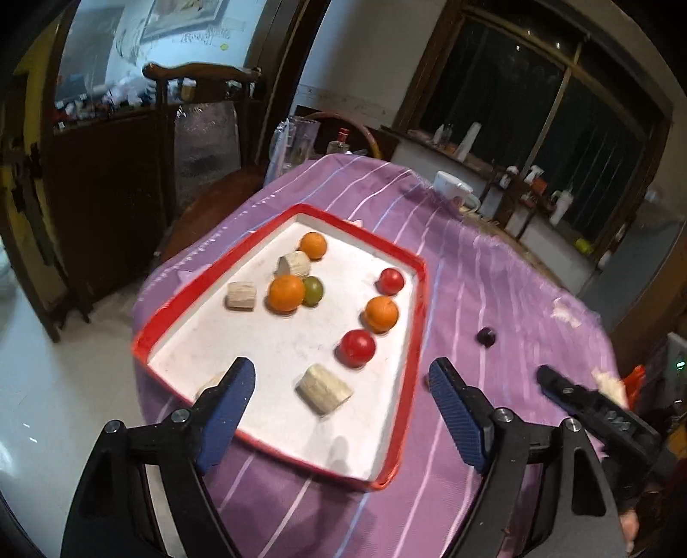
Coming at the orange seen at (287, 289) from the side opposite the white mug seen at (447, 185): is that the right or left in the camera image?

Left

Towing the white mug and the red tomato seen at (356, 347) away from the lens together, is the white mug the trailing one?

No

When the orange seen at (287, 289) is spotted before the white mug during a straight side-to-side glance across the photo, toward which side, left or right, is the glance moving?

Right

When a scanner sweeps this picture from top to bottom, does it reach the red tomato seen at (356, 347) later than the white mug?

Yes

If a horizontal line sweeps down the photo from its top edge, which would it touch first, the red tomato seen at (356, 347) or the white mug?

The white mug

